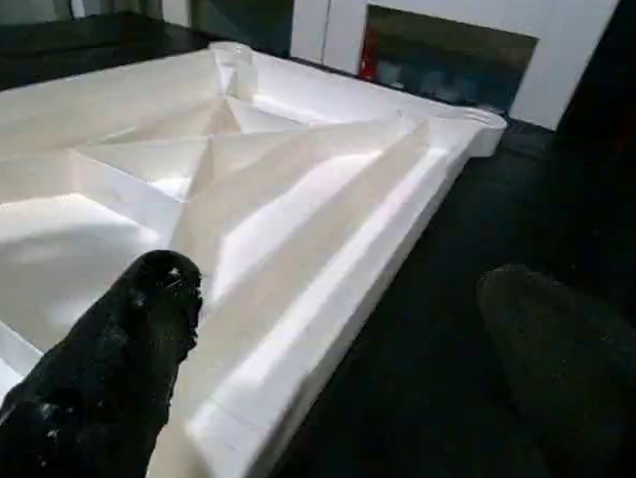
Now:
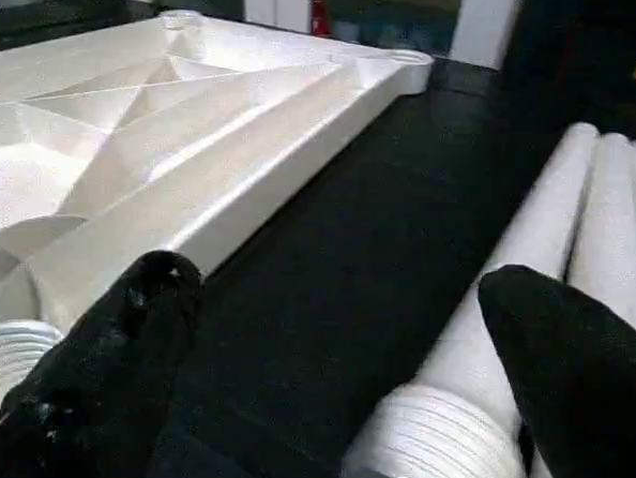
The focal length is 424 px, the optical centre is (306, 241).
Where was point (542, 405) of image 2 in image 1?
on the gripper
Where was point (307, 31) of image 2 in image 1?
[356, 73]
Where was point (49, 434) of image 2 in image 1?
on the gripper
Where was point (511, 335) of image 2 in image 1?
on the gripper
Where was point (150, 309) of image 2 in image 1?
on the gripper
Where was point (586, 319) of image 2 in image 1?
on the gripper
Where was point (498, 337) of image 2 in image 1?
on the gripper
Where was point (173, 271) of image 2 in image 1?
on the gripper
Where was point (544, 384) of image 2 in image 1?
on the gripper
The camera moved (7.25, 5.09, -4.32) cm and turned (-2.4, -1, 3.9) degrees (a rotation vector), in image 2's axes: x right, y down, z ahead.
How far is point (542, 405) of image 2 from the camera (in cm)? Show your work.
Match in image 1: it moves with the camera, so can't triangulate
Estimated depth: about 7.3 cm
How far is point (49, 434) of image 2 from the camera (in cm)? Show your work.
Match in image 1: it moves with the camera, so can't triangulate
Estimated depth: about 5.2 cm
